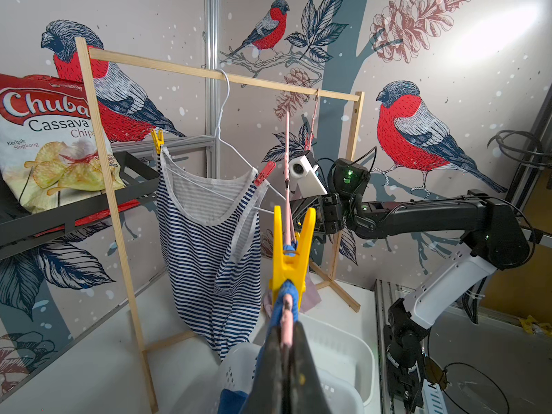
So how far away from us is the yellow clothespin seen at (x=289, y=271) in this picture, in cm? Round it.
Looking through the camera, the yellow clothespin seen at (x=289, y=271) is about 10 cm away.
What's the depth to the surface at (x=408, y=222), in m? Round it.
From the lens, the surface at (x=408, y=222) is about 0.45 m away.
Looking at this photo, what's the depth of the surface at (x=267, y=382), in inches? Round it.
Seen from the camera, the surface at (x=267, y=382) lies at a depth of 3 in.
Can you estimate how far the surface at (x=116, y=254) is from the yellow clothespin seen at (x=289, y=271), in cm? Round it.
Going straight from the yellow clothespin seen at (x=289, y=271) to the surface at (x=116, y=254) covers 78 cm.
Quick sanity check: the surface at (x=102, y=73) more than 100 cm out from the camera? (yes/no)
No
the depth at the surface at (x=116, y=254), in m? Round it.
From where the picture was taken, the surface at (x=116, y=254) is about 0.71 m away.
